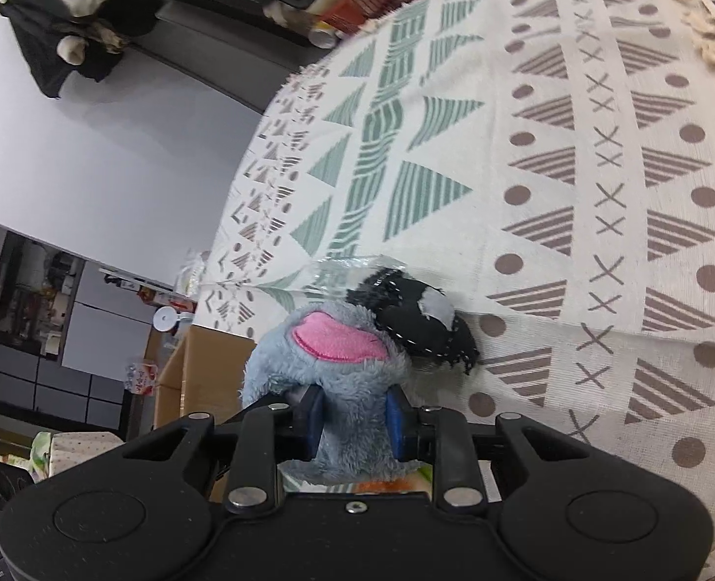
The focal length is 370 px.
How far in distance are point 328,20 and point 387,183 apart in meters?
0.41

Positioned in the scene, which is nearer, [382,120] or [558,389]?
[558,389]

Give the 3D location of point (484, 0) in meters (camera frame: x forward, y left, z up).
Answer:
(0.275, -0.132, 0.303)

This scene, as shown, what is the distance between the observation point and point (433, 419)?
0.311 ft

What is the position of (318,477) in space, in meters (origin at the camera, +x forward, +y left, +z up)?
(0.143, 0.017, -0.080)

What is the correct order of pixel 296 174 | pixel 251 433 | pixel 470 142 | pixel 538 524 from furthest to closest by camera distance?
pixel 296 174
pixel 470 142
pixel 251 433
pixel 538 524

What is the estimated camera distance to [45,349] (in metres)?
2.06

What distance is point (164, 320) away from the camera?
4.892 ft

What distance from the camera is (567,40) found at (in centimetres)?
20.3

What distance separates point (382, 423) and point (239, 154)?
5.574 ft

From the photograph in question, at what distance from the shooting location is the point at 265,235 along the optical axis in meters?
0.50

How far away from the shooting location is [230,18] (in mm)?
612

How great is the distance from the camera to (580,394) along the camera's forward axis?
15.3 centimetres

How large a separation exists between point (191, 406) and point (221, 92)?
1.66 m

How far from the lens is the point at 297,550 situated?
0.142ft

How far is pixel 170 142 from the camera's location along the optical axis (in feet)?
4.45

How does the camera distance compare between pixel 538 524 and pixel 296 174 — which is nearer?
pixel 538 524

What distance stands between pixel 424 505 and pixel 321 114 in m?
0.51

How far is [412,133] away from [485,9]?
0.17 meters

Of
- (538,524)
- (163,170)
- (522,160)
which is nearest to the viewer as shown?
(538,524)

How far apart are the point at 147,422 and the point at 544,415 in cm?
290.2

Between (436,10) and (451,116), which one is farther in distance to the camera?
(436,10)

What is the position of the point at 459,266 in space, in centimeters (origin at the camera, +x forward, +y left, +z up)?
(23.0, -6.6, 1.6)
